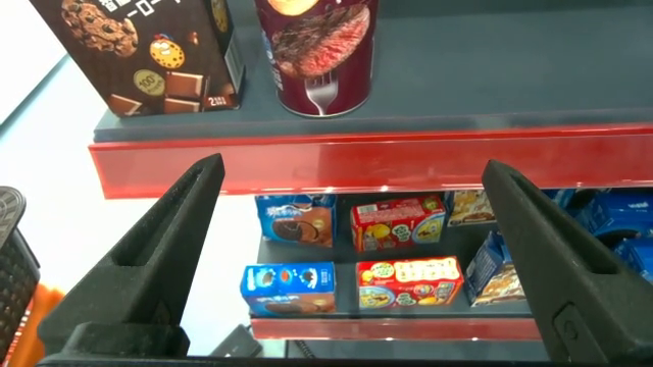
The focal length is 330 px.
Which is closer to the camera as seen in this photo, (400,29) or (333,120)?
(333,120)

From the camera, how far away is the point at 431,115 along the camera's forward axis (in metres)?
0.208

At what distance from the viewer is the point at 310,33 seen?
0.563ft

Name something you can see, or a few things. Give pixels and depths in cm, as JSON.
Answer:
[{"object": "maroon can", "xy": [317, 56], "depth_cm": 18.2}, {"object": "brown cookie box", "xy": [143, 51], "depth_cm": 18.8}]

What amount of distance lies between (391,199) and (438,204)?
78mm

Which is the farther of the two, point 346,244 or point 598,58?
point 346,244

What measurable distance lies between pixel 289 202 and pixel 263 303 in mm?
161

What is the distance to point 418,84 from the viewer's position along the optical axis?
9.04 inches

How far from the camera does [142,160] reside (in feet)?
0.716

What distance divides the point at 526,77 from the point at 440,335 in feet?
1.519

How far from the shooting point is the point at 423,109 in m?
0.213

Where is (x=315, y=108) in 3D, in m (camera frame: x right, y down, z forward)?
(-0.006, -0.049, 0.208)

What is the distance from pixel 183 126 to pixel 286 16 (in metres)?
0.100

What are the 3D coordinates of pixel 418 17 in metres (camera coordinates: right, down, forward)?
(0.080, -0.144, 0.281)

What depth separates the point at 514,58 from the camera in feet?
0.792

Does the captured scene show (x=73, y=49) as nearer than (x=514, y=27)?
Yes

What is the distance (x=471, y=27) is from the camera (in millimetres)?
269

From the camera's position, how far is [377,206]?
1.815 feet
